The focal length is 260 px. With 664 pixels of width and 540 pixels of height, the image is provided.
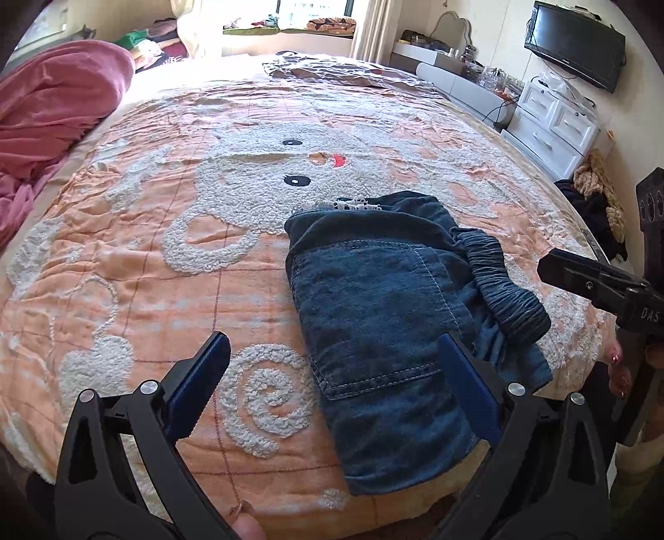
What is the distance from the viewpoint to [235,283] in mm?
191

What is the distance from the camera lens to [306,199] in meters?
0.270

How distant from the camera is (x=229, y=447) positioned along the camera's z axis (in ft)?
0.373

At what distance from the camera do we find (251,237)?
0.741ft

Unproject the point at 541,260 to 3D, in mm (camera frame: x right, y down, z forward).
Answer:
(134, -3, 122)

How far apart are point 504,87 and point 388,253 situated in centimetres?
200.9

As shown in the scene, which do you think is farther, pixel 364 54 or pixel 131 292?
pixel 364 54

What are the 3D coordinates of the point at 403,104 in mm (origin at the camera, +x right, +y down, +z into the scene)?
(207, -464, 613)

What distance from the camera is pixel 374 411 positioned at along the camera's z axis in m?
0.114

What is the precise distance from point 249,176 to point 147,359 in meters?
0.234

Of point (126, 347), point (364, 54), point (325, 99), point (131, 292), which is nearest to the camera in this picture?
point (126, 347)

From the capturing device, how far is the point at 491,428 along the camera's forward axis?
54mm

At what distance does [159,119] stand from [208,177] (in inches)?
14.00

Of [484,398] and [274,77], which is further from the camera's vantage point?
[274,77]

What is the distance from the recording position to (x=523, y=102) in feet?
3.151

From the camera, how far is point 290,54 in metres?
1.120

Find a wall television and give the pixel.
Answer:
(574, 45)

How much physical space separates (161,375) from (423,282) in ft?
0.600
